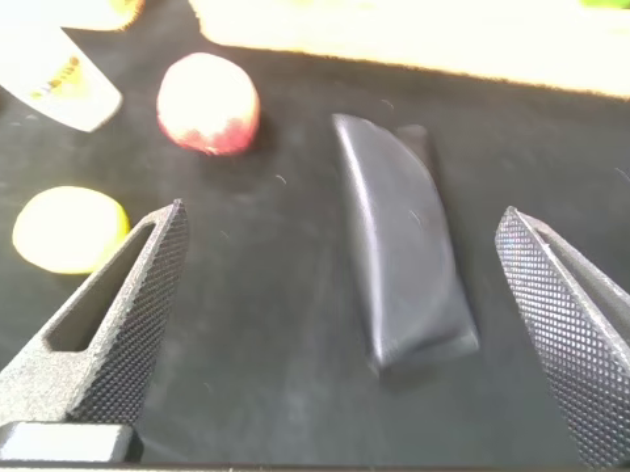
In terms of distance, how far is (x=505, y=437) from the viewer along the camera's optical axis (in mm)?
258

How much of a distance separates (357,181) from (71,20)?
36.0cm

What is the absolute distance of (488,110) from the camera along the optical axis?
32.9 centimetres

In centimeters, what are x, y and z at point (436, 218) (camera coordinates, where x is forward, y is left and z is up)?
(28.5, -8.1, 1.2)

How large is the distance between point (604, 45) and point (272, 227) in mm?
257

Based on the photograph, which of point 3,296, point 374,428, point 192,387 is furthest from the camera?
point 3,296

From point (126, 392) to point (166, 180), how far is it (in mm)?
293

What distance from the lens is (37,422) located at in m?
0.065

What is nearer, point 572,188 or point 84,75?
point 572,188

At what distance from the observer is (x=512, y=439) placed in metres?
0.257

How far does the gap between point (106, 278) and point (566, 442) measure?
0.276 metres

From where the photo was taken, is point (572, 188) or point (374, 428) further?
point (572, 188)

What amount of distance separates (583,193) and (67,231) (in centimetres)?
36.1

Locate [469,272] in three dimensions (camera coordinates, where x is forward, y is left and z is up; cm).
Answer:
(29.3, -10.6, -2.5)

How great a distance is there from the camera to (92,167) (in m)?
0.371

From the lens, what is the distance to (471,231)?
0.988ft

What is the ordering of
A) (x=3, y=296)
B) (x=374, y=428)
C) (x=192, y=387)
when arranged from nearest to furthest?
1. (x=374, y=428)
2. (x=192, y=387)
3. (x=3, y=296)

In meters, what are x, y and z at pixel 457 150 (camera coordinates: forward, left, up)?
(0.323, -0.107, 0.065)

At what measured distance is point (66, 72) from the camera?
33.5 centimetres

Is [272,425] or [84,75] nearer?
[272,425]

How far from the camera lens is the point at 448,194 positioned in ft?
1.026

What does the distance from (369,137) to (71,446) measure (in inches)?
10.35

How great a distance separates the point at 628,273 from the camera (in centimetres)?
27.4
